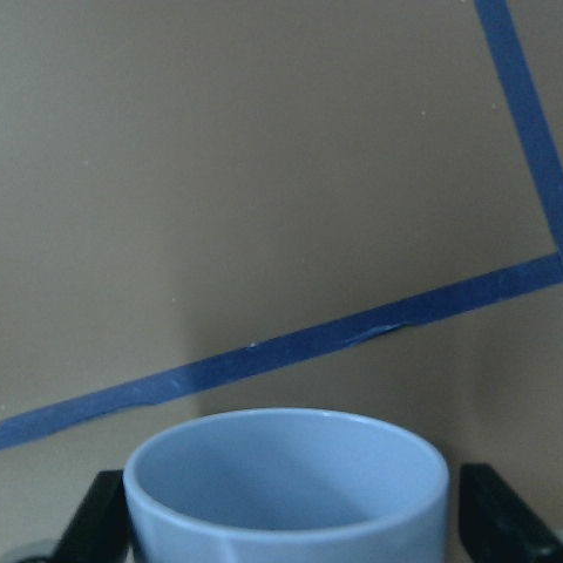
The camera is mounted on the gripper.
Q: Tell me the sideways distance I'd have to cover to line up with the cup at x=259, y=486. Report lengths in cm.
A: left 0.9 centimeters
